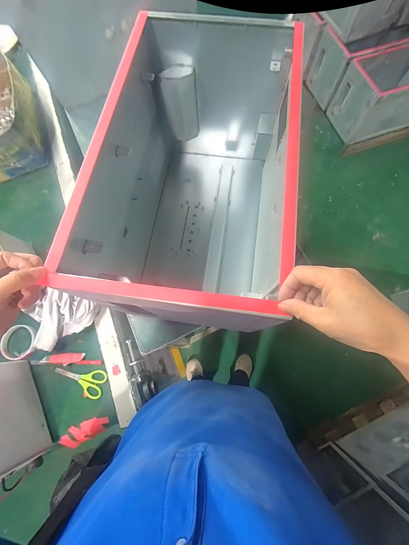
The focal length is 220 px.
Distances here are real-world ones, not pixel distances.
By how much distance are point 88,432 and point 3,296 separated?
1.407 ft

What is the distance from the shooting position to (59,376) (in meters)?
0.527

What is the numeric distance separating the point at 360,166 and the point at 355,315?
1839 millimetres

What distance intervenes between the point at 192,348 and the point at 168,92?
1090 millimetres

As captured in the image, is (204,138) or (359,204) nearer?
(204,138)

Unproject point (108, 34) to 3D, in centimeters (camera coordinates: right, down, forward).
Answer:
(-28.4, -70.4, 68.3)

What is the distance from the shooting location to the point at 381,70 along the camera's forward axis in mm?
1360

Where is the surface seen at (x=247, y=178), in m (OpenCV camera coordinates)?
(0.133, -0.287, 0.676)

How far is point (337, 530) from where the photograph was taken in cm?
18.0

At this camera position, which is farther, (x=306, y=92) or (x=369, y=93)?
(x=306, y=92)

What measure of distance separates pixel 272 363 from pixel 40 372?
103.7 cm

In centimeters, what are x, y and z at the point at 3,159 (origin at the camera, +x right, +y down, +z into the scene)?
(-58.1, -32.7, 66.4)

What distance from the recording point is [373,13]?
1.240 meters

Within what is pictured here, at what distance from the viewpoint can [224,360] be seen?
1197 mm

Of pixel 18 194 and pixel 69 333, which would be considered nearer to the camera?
pixel 69 333

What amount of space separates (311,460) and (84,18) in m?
1.837

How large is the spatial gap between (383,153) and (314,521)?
2073 millimetres

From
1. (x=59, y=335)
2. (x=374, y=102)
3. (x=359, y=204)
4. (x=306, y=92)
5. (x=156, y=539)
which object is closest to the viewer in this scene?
(x=156, y=539)

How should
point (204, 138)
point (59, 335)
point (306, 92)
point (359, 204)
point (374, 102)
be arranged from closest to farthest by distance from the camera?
point (59, 335)
point (204, 138)
point (374, 102)
point (359, 204)
point (306, 92)

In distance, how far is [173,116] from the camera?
22.20 inches

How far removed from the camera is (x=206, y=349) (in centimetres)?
126.0

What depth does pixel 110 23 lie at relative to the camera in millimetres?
669

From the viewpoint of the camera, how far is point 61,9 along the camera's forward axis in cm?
59.2
